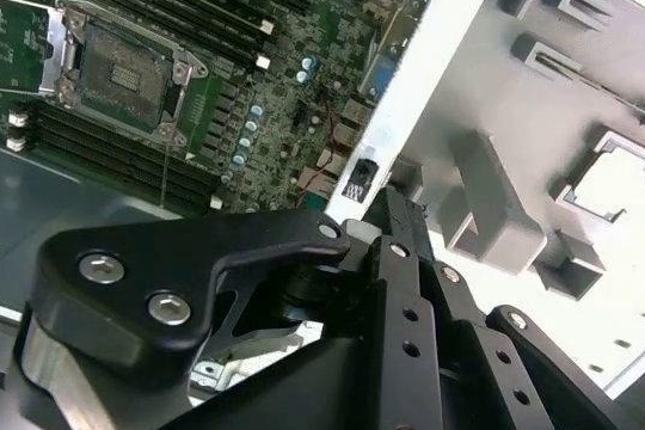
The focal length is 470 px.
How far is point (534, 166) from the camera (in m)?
0.364
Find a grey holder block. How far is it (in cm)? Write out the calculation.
Position in the image: (570, 278)
Edges: (554, 291), (586, 243)
Span in pixels = sqrt((586 - 554)**2 + (291 - 243)**2) = 58 px
True span ~ 4.7 cm
Distance = focal length * true span / span in pixels = 470 * 4.7 / 58 = 38.1 cm
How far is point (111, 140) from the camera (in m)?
0.350
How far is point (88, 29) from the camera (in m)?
0.308
